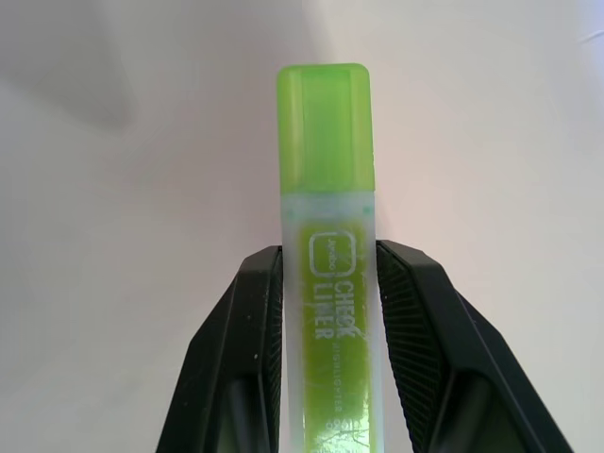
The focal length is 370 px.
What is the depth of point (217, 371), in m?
0.059
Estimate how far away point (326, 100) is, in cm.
8.8
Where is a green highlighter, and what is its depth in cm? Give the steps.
Location: (324, 103)
Edges: (284, 261), (374, 257)
Apparent span = sqrt((374 - 284)^2 + (261 - 257)^2) = 90 px
Physical span ≈ 2.2 cm
Depth = focal length * physical span / apparent span = 370 * 2.2 / 90 = 9.0 cm
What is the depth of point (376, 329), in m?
0.090
